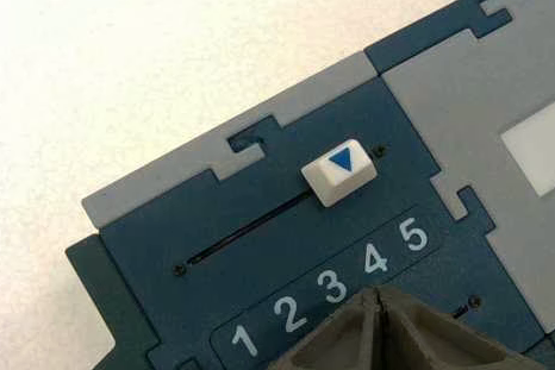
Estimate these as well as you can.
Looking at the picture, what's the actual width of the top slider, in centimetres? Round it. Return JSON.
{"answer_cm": 2}
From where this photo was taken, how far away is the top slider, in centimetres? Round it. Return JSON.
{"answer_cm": 14}
